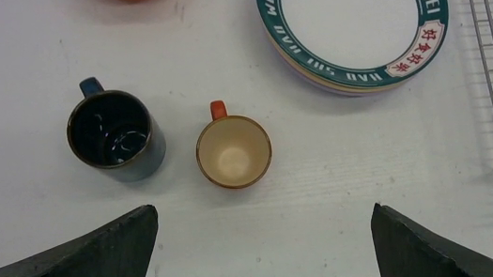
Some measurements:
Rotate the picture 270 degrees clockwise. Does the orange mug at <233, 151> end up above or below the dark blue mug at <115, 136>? Above.
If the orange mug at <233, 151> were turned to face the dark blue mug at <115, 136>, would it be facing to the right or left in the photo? Left.
